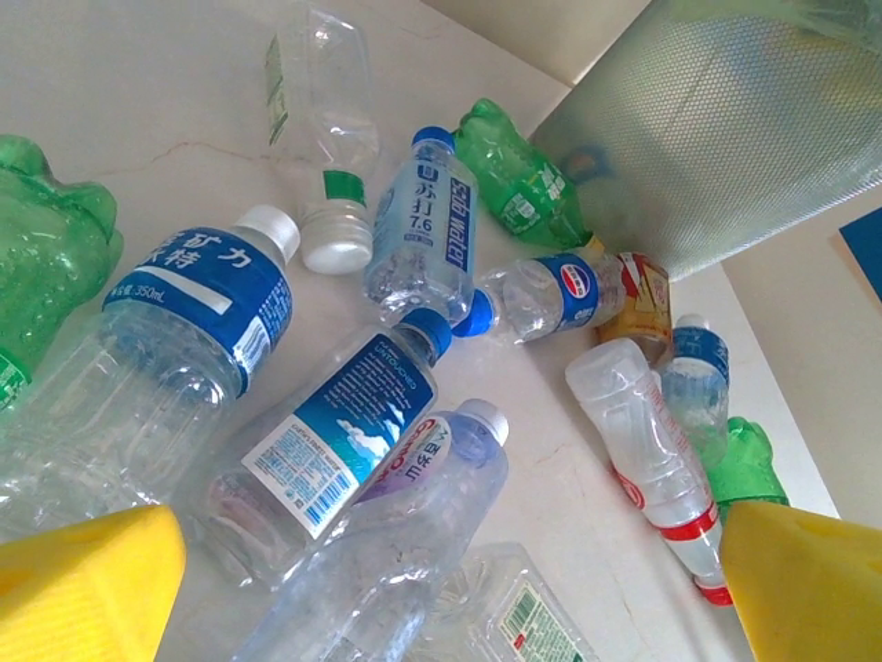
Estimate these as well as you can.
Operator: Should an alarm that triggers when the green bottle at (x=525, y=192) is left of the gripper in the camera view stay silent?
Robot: yes
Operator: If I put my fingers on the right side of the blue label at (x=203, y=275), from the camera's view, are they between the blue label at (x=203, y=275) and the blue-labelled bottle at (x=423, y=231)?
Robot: yes
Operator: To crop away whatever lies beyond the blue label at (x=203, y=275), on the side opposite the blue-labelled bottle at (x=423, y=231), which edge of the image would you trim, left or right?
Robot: left
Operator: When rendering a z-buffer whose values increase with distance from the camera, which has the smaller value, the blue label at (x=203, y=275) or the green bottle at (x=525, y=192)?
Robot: the blue label
